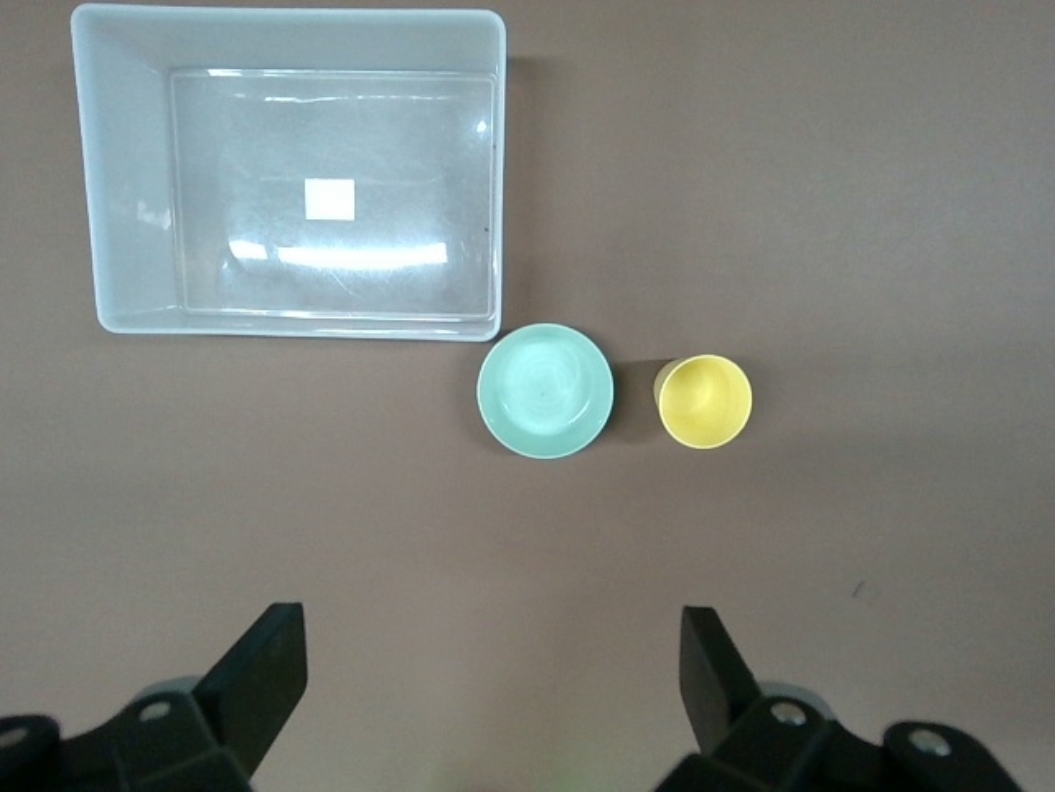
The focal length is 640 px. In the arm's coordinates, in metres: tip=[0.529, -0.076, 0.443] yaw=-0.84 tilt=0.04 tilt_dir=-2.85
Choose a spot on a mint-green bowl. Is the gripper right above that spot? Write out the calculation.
Mint-green bowl: at (544, 386)
Going straight down, the gripper lands at: (530, 409)
Gap right in the picture ≈ 0.013 m
Gap up in the picture ≈ 0.021 m
Picture right, in the arm's axes = (cos(yaw), sin(yaw)) = (cos(-0.84), sin(-0.84)) = (0.667, -0.745)
Picture up, in the arm's axes = (-sin(yaw), cos(yaw)) = (0.745, 0.667)
Move = gap right × picture right + gap up × picture up = 0.013 × (0.667, -0.745) + 0.021 × (0.745, 0.667) = (0.024, 0.004) m
New position = tip + move = (0.529, -0.076) + (0.024, 0.004) = (0.553, -0.072) m
Length of the move = √(0.024² + 0.004²) = 0.024 m
Lined up (within 0.02 m)? 0.024 ≥ 0.02, so no
